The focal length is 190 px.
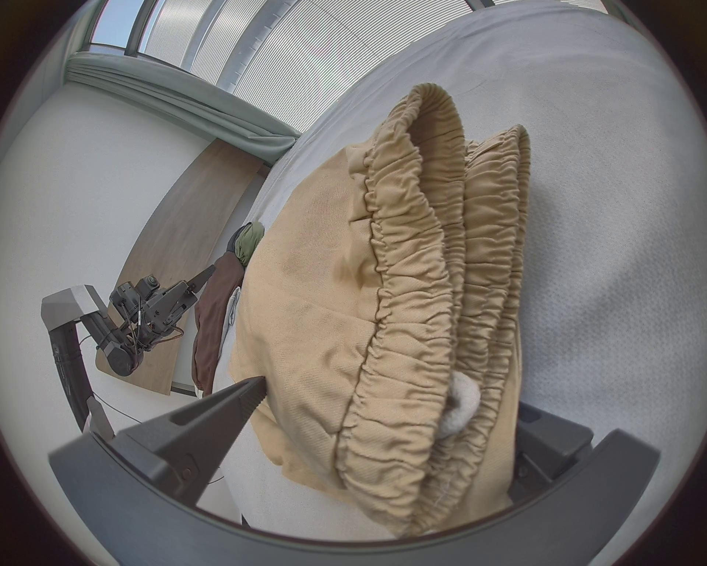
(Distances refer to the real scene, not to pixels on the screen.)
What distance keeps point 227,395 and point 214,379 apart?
409mm

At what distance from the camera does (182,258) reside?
0.736m

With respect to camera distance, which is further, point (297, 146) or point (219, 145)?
point (219, 145)

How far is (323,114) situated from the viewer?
32.87 inches

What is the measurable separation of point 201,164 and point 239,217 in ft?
1.445

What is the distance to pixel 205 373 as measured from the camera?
36.5 centimetres

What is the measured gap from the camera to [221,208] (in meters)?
0.913

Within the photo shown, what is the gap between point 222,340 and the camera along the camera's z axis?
0.370 m

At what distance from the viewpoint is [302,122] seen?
0.959 meters

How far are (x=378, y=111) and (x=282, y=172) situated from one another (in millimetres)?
430

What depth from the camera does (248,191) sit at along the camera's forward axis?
3.440 ft

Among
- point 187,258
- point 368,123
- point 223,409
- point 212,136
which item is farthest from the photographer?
point 212,136

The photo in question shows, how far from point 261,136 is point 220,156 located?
298 mm

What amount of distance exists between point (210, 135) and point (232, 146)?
0.176 meters

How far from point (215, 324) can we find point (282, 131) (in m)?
1.196

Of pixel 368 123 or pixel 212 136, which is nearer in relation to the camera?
pixel 368 123

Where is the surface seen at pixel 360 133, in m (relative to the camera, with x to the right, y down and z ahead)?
(0.012, -0.209, 0.225)

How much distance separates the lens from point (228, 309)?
37.7cm

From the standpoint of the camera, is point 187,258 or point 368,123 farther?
point 187,258

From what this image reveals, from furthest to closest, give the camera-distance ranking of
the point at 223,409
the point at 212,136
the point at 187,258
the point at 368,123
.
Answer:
the point at 212,136 > the point at 187,258 > the point at 368,123 > the point at 223,409

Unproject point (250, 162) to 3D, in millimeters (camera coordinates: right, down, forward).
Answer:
(-695, -824, 1076)

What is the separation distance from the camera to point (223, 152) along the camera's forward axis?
94.9cm

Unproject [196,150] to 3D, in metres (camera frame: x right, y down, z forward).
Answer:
(-0.991, -0.847, 0.845)
